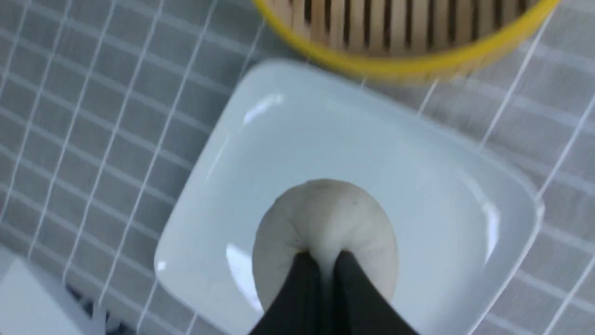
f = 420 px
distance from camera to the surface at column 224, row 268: 36.0 cm
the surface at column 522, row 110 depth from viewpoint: 29.7 cm
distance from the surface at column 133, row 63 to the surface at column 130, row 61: 0.4 cm
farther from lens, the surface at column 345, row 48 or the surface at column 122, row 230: the surface at column 122, row 230
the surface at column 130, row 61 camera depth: 39.9 cm
